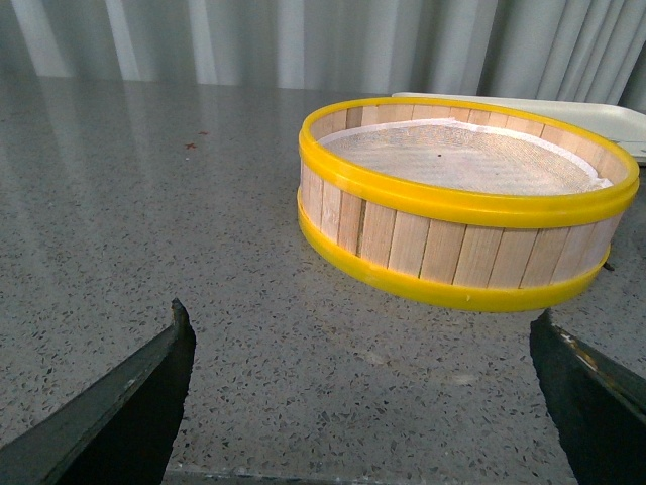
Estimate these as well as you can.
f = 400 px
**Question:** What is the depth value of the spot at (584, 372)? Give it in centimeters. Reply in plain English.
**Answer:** From the viewpoint of this photo, the spot at (584, 372) is 8.1 centimeters away.

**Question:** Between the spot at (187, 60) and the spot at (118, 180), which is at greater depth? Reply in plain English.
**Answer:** Of the spot at (187, 60) and the spot at (118, 180), the one farther from the camera is the spot at (187, 60).

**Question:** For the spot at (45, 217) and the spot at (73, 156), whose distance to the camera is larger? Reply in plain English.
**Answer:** When the spot at (45, 217) and the spot at (73, 156) are compared by camera distance, the farther is the spot at (73, 156).

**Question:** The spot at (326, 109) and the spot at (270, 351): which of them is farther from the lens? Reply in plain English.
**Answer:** Comparing the spot at (326, 109) with the spot at (270, 351), the object at greater depth is the spot at (326, 109).

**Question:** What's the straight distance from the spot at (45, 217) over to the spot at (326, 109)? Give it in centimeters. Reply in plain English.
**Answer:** The segment joining the spot at (45, 217) and the spot at (326, 109) has a length of 22.3 centimeters.

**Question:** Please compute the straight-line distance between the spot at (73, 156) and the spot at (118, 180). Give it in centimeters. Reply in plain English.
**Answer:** The direct distance between the spot at (73, 156) and the spot at (118, 180) works out to 8.8 centimeters.

